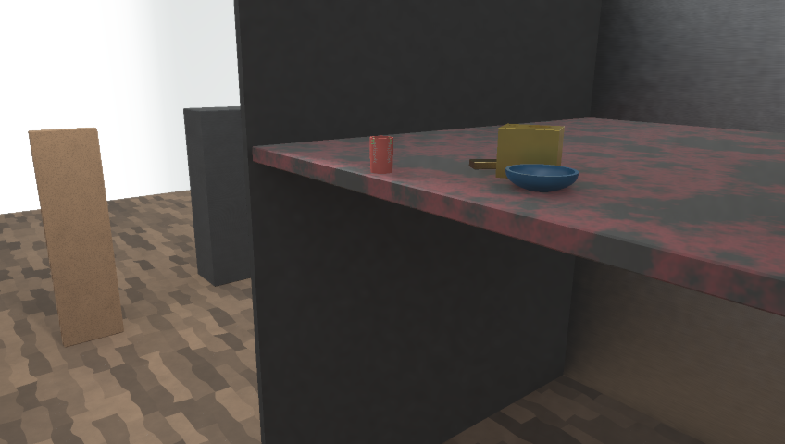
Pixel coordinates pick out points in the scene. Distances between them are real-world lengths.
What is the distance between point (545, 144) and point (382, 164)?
22.9 centimeters.
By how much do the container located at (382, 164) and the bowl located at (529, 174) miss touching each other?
17.4 centimeters.
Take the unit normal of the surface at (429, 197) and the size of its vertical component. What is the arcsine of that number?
1°.
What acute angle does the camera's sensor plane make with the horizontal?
75°.
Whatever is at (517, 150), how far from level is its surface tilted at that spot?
90°.
